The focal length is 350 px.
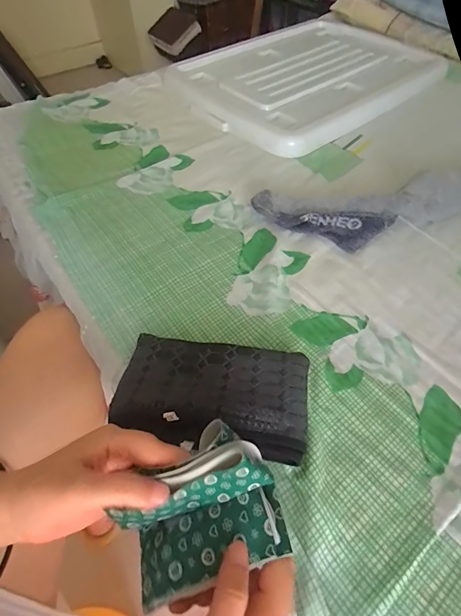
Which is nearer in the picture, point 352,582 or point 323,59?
point 352,582

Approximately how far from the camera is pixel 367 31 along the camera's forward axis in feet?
2.982

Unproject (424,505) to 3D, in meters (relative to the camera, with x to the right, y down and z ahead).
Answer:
(0.172, 0.174, 0.315)

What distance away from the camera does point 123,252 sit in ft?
1.590

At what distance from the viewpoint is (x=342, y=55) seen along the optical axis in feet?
2.717

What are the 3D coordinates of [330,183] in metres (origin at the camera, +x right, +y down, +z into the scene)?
(0.173, -0.214, 0.594)

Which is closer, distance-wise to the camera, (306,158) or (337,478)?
(337,478)

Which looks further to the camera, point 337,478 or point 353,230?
point 353,230

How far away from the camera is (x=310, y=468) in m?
0.320

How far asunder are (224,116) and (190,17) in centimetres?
107.4

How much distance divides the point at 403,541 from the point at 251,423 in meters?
0.156

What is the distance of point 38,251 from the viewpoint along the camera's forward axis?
0.500 meters

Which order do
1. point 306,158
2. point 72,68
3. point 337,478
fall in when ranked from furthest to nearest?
point 72,68 → point 306,158 → point 337,478

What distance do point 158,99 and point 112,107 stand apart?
101 millimetres

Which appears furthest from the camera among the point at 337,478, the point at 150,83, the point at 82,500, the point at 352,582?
the point at 150,83

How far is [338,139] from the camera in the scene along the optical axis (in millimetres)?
663

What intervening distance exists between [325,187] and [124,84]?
20.38 inches

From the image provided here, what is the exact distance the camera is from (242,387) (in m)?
0.338

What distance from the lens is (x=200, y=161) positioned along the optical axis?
0.623 metres

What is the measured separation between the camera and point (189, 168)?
2.008 feet

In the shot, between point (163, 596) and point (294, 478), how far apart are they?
5.45 inches

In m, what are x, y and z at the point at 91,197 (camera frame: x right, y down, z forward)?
(-0.219, -0.175, 0.553)

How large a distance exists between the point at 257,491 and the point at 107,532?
1.839 ft
